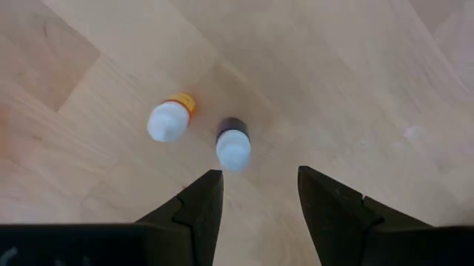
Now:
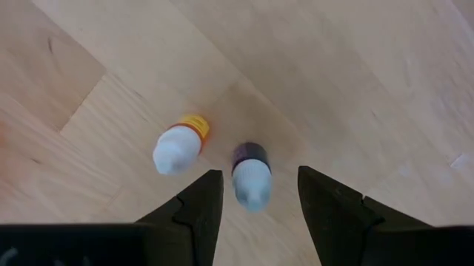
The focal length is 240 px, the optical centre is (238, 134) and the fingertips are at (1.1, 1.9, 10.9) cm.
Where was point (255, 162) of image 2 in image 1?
[236, 132]
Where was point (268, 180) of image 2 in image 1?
[247, 148]
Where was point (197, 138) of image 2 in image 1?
[185, 112]
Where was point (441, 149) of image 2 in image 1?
[395, 122]
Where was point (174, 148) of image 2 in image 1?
[166, 118]
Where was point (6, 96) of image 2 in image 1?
[4, 78]
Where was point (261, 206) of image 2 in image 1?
[240, 169]
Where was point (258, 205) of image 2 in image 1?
[237, 169]
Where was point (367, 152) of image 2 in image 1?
[333, 125]
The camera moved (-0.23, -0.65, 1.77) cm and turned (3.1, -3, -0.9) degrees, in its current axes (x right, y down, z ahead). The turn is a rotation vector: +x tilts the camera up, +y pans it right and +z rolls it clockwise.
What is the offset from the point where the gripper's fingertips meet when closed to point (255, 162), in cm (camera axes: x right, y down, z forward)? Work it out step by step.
Same point in image 1: (236, 132)
Lens distortion: small
Without the rotation = (236, 132) rotated by (-3.1, 3, 0.9) degrees = (249, 145)
Disparity in y = 145 - 162 = -17 px
Pixels from centre = 145 - 134 = 11 px
Depth = (focal length * move down - pixels from centre * move ahead) / disparity = (240 * (-0.65) - 11 * 1.77) / (-17) = (-156 - 19.47) / (-17) = -175.47 / (-17) = 10.3 cm
Right of the camera = (x - centre x) * depth / focal length = (255 - 238) * 10.3 / 240 = 0.7 cm
Down from the camera = (y - centre y) * depth / focal length = (162 - 134) * 10.3 / 240 = 1.2 cm
Offset = (right, down, depth) - fingertips = (0.7, 1.2, 10.3) - (1.1, 1.9, 10.9) = (-0.4, -0.7, -0.6) cm
Would the fingertips close on that exact spot? yes
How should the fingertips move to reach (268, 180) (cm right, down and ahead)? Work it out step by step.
Same point in image 1: (247, 148)
Lens distortion: small
Without the rotation = (247, 148) rotated by (-3.1, 3, 0.9) degrees = (259, 161)
Disparity in y = 161 - 180 = -19 px
Pixels from centre = 161 - 134 = 27 px
Depth = (focal length * move down - pixels from centre * move ahead) / disparity = (240 * (-0.65) - 27 * 1.77) / (-19) = (-156 - 47.79) / (-19) = -203.79 / (-19) = 10.7 cm
Right of the camera = (x - centre x) * depth / focal length = (268 - 238) * 10.7 / 240 = 1.3 cm
Down from the camera = (y - centre y) * depth / focal length = (180 - 134) * 10.7 / 240 = 2.1 cm
Offset = (right, down, depth) - fingertips = (1.3, 2.1, 10.7) - (1.1, 1.9, 10.9) = (0.2, 0.2, -0.2) cm
Would the fingertips close on that exact spot? yes
